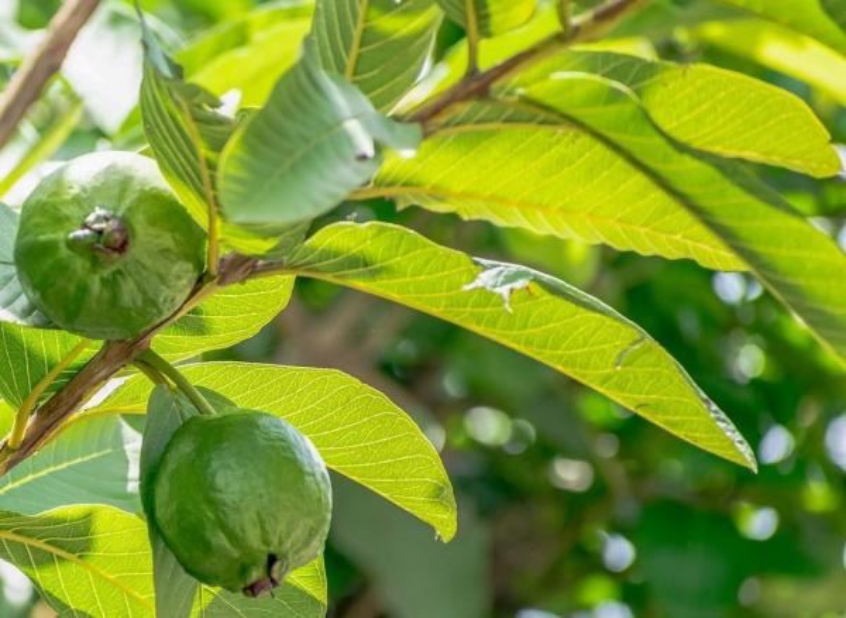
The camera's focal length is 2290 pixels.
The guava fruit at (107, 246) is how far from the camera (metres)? 0.587 m
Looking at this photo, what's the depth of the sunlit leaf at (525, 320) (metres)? 0.646 m
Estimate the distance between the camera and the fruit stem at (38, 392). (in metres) 0.659 m
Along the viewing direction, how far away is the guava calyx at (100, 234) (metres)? 0.587 m
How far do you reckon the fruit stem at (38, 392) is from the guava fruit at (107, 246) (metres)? 0.088 m
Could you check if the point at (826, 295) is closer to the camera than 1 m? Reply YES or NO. YES
